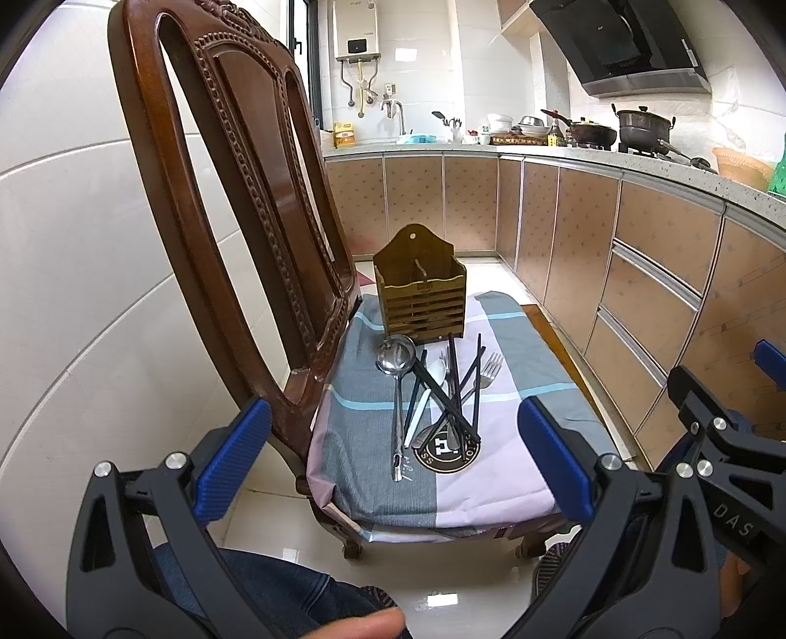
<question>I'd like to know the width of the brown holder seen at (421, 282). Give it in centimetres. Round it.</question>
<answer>14cm</answer>
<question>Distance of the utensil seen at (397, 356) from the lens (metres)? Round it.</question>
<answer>0.48m</answer>
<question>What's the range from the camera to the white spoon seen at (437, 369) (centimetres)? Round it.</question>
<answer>47cm</answer>
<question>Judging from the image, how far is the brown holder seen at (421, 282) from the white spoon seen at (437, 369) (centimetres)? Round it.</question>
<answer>14cm</answer>
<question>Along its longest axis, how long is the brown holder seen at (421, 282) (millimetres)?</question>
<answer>203mm</answer>
